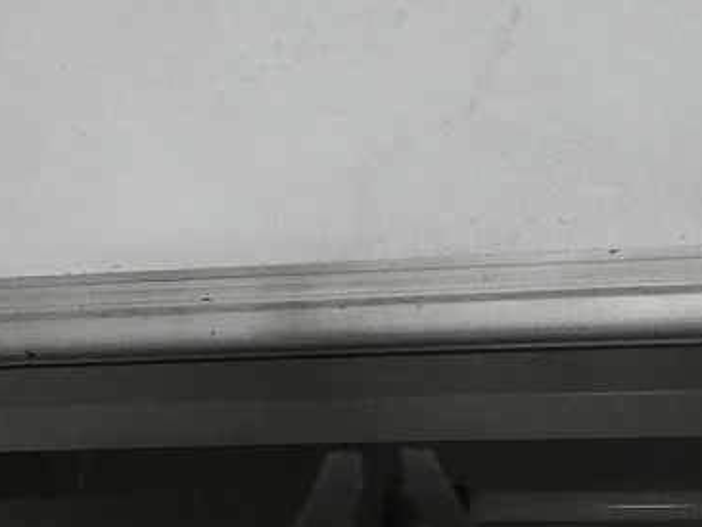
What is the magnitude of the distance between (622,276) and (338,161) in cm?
7.3

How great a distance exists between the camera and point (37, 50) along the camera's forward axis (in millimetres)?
244

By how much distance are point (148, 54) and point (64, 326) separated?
0.233 ft

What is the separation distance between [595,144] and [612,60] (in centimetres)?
2.0

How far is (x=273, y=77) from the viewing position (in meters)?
0.235

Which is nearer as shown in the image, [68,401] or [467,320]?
[467,320]

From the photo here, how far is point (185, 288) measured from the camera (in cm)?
23.4

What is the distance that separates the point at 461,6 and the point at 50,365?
13.4cm

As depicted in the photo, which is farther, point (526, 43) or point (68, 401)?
point (68, 401)

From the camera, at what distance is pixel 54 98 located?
0.243 m

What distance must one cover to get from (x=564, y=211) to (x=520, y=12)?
49 millimetres

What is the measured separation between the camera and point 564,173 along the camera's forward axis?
0.729 feet

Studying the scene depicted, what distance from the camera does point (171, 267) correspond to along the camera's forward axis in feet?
0.772

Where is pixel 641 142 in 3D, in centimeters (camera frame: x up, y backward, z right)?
(2.8, -22.0, 6.8)

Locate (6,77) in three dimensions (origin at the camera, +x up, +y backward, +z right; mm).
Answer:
(48, -245, -88)

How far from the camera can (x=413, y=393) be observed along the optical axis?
23.6 centimetres

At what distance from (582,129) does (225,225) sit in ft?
0.293

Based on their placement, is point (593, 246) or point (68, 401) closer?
point (593, 246)

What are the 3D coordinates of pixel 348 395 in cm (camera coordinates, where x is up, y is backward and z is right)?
(-3.3, -23.8, -0.1)

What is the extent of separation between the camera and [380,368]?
230mm

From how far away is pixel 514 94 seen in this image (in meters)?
0.225
